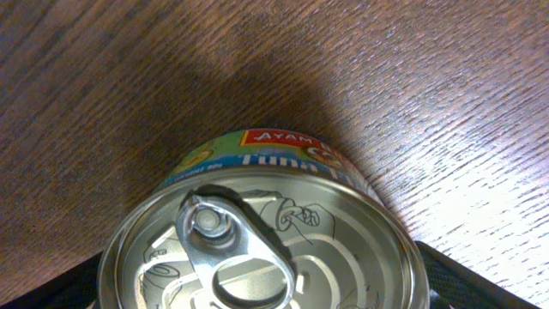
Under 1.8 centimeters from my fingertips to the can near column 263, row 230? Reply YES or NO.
NO
